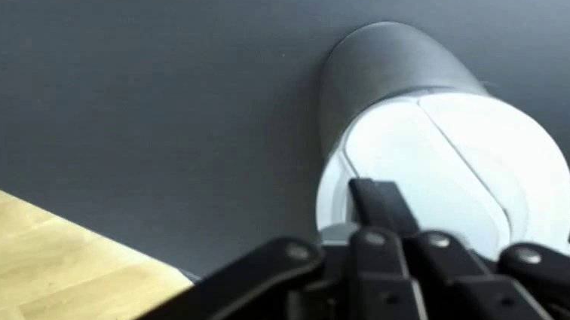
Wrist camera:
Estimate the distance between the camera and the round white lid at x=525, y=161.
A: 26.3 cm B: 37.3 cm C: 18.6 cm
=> C
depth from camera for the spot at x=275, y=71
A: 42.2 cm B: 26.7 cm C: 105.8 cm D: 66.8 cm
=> A
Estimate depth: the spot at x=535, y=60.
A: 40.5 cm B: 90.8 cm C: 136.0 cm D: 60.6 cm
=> A
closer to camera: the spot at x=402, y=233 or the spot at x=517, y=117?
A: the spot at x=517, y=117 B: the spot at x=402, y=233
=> B
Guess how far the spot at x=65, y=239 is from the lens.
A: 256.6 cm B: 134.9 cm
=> B
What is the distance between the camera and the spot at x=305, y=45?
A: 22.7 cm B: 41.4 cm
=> B
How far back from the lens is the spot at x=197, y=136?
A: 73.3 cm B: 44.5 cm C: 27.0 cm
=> B
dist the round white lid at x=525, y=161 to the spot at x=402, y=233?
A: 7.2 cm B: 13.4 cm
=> A
